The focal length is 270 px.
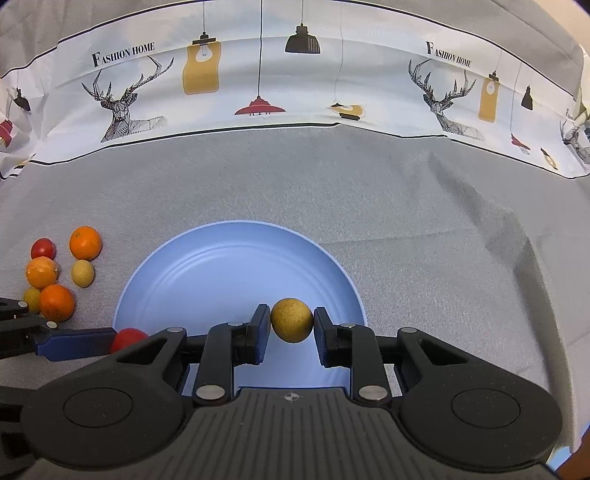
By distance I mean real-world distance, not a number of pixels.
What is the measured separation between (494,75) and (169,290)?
0.745 m

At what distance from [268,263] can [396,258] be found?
0.428ft

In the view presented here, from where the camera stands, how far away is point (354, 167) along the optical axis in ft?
1.115

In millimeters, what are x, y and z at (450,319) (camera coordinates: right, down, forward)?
(154, 69, 231)

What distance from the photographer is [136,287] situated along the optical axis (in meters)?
0.207

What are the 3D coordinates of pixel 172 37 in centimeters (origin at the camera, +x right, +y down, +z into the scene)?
(-20.9, -36.4, 34.0)

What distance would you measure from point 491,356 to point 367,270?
16.2 centimetres

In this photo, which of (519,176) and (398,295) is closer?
(398,295)

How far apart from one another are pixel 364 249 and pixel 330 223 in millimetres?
45

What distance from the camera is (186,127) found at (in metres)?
0.375

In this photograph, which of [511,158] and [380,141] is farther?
[511,158]

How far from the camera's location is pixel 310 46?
14.77 inches

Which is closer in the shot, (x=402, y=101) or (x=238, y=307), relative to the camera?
(x=238, y=307)

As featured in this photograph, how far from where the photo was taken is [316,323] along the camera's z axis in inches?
4.84

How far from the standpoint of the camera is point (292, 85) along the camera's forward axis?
0.418 meters

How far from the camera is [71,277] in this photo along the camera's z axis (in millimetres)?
227

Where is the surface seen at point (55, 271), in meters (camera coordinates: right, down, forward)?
(-0.257, 0.026, 0.216)

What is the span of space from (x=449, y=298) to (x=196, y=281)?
0.246m

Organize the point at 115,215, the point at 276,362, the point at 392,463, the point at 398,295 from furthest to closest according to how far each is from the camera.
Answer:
the point at 115,215 → the point at 398,295 → the point at 276,362 → the point at 392,463

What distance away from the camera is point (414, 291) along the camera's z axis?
24.8 cm

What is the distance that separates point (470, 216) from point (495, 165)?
20.2 centimetres

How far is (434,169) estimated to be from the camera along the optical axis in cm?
34.1

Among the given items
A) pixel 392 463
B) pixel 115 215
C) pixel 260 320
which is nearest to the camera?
pixel 392 463
